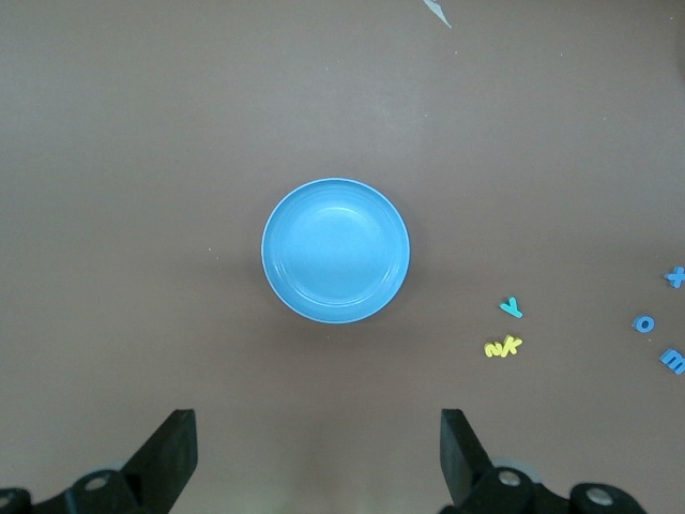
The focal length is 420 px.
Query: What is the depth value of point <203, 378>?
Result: 622 millimeters
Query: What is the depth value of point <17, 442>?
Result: 647 millimeters
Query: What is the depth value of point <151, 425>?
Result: 638 millimeters
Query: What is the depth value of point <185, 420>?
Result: 140 millimeters
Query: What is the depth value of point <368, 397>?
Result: 624 millimeters
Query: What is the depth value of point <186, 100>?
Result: 545 millimeters
